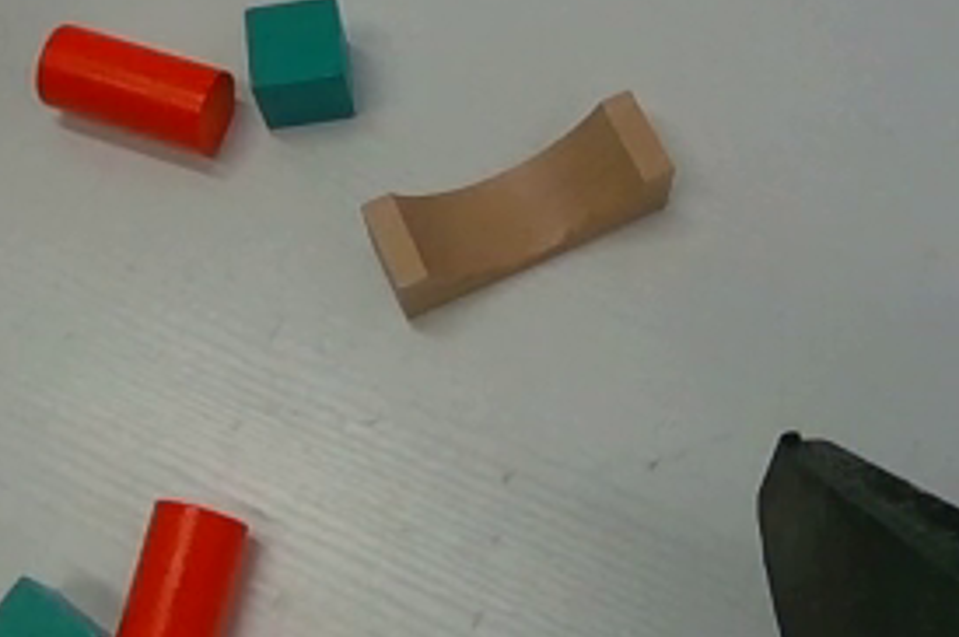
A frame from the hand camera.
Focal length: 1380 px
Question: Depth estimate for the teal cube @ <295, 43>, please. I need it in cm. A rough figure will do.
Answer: 36 cm.

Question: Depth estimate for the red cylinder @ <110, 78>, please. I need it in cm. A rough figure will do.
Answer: 37 cm.

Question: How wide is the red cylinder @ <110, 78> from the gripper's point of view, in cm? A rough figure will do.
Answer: 2 cm.

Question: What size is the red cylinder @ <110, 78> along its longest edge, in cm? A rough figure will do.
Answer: 5 cm.

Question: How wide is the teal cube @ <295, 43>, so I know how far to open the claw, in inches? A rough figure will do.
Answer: 1 in.

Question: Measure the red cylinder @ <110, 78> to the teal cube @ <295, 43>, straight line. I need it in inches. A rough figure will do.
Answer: 2 in.

